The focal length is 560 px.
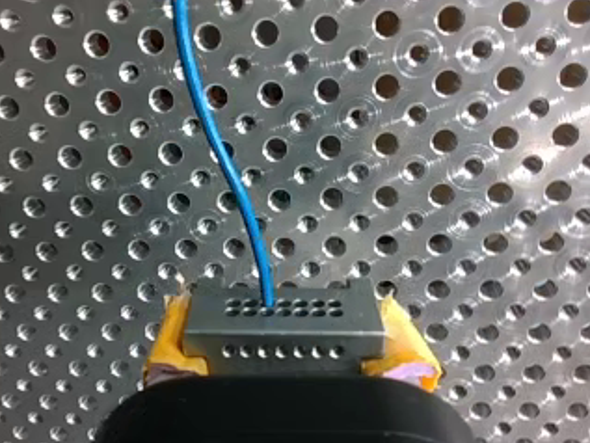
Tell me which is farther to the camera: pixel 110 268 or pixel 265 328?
pixel 110 268

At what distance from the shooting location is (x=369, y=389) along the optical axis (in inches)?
3.24

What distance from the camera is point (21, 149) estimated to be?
217 millimetres

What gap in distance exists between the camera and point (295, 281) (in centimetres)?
22.9

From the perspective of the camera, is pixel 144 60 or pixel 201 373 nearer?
pixel 201 373

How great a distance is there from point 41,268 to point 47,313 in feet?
0.08

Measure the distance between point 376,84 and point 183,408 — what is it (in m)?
0.15

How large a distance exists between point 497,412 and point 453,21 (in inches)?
6.45

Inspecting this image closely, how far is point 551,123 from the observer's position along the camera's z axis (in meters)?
0.20

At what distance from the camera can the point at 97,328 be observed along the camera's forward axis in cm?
24.6

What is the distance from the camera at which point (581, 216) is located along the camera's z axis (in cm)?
21.0

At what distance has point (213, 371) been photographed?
0.12m

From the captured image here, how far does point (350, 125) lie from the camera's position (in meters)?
0.20

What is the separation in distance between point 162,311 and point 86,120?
0.282ft

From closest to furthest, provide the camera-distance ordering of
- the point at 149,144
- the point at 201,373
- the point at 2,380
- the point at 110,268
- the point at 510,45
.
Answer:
the point at 201,373
the point at 510,45
the point at 149,144
the point at 110,268
the point at 2,380

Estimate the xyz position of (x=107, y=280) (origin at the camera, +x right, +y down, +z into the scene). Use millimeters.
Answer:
(-80, 25, 236)

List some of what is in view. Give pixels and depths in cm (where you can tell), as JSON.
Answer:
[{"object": "blue cable", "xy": [227, 166]}, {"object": "grey connector", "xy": [283, 324], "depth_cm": 11.5}]

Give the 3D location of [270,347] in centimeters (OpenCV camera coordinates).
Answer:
(-0.5, 2.6, 11.4)
